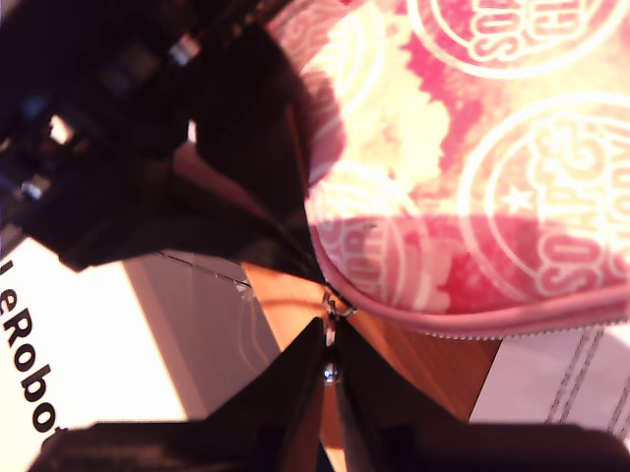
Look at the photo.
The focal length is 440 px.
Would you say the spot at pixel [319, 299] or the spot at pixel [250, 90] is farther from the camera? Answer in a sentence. Comparing the spot at pixel [250, 90] and the spot at pixel [319, 299], the more distant object is the spot at pixel [319, 299].
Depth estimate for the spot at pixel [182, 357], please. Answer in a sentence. The spot at pixel [182, 357] is at a depth of 23.8 centimetres.
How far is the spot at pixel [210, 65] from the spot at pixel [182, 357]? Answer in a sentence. The distance from the spot at pixel [210, 65] to the spot at pixel [182, 357] is 17.9 centimetres.
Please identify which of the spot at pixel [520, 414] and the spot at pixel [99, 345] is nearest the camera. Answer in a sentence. The nearer to the camera, of the spot at pixel [520, 414] and the spot at pixel [99, 345], is the spot at pixel [520, 414].
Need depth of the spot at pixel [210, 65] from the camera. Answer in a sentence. The depth at the spot at pixel [210, 65] is 9.9 centimetres.
